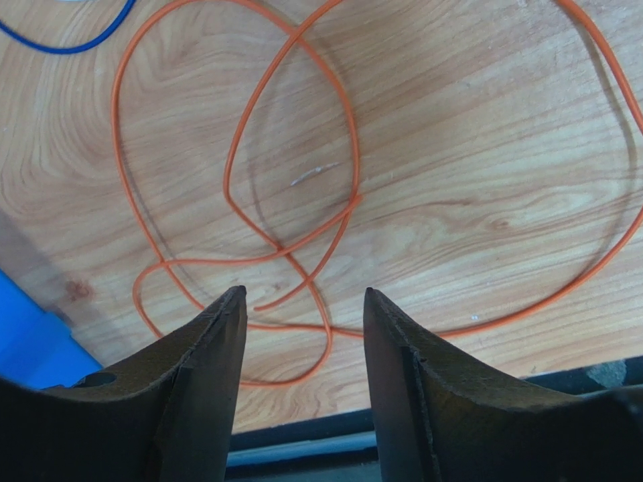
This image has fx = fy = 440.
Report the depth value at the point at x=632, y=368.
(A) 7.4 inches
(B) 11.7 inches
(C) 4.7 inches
(A)
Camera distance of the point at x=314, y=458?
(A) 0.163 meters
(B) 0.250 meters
(B)
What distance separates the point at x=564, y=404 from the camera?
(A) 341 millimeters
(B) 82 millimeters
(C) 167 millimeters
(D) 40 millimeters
(D)
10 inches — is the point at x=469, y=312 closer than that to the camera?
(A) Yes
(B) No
(A)
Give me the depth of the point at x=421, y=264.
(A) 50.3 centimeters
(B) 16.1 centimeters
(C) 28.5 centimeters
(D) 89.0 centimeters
(B)
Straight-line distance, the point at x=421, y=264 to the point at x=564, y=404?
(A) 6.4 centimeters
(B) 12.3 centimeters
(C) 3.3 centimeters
(B)
